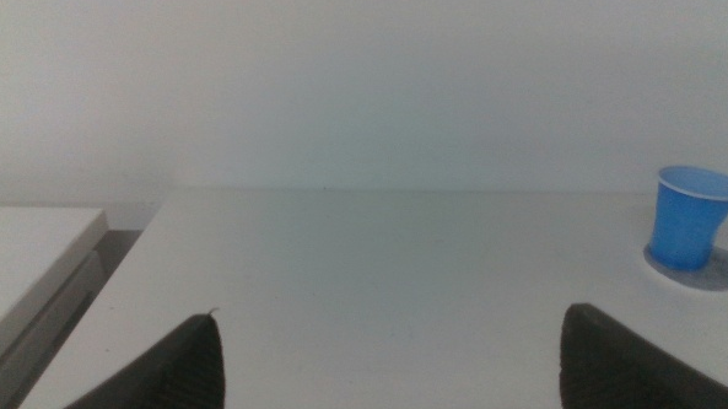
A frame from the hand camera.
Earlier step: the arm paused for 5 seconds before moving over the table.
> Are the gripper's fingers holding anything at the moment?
No, there is nothing between the gripper's fingers.
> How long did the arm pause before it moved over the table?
The arm paused for 5 seconds.
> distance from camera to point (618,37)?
Roughly 57.3 cm.
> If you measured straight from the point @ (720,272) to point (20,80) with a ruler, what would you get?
roughly 71.3 cm
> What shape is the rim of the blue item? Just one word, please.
Round
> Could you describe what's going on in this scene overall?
A mostly bare, pale tabletop stretches back to a plain light wall, with a blue cup standing over on the right. Two dark, blurry gripper fingers reach in from the bottom, and a pale slab-like object sits at the left edge.
